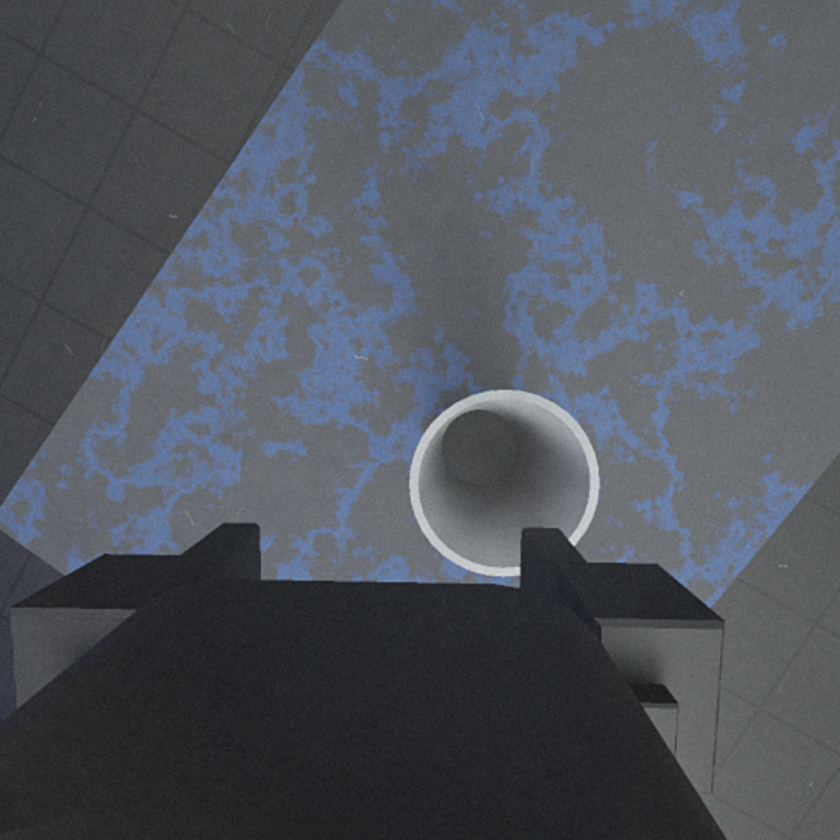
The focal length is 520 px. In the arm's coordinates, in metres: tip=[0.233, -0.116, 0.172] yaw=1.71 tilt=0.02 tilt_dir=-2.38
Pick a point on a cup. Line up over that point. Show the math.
Cup: pixel (501, 479)
Where the gripper would land: (410, 475)
Offset right in the picture ≈ 0.049 m
Offset up in the picture ≈ 0.001 m
Picture right, in the arm's axes = (cos(yaw), sin(yaw)) = (cos(1.71), sin(1.71)) = (-0.139, 0.990)
Picture up, in the arm's axes = (-sin(yaw), cos(yaw)) = (-0.990, -0.139)
Move = offset right × picture right + offset up × picture up = 0.049 × (-0.139, 0.990) + 0.001 × (-0.990, -0.139) = (-0.008, 0.048) m
Goal = tip + move = (0.233, -0.116) + (-0.008, 0.048) = (0.225, -0.068) m
Length of the move = √((-0.008)² + 0.048²) = 0.049 m
Lined up already (within 0.02 m)? 0.049 ≥ 0.02, so no
